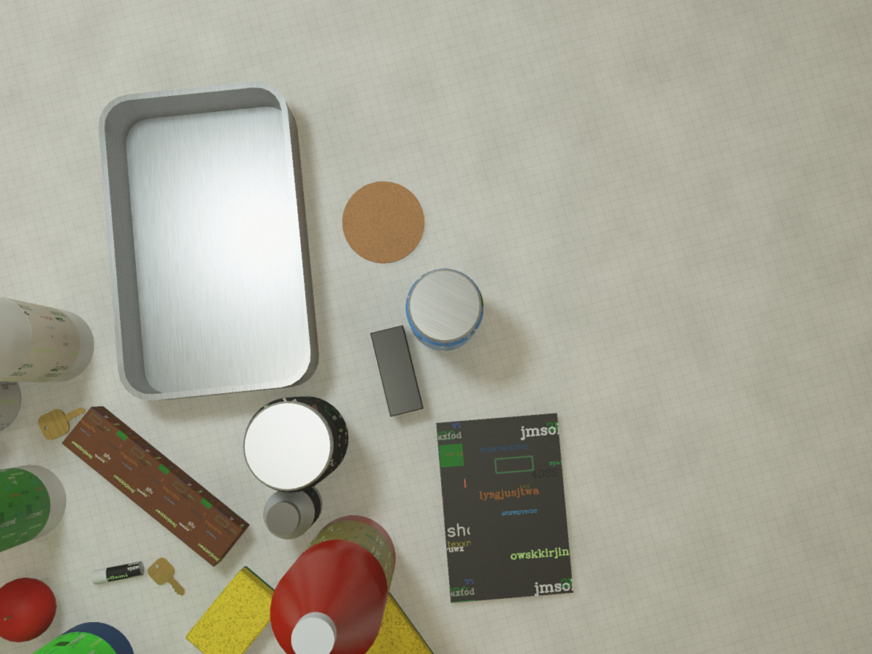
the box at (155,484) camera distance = 92.9 centimetres
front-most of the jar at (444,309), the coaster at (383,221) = the jar
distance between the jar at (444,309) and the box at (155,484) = 34.5 centimetres
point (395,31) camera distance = 99.5 centimetres
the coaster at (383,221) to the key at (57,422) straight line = 39.7 centimetres
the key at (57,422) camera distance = 96.5 centimetres
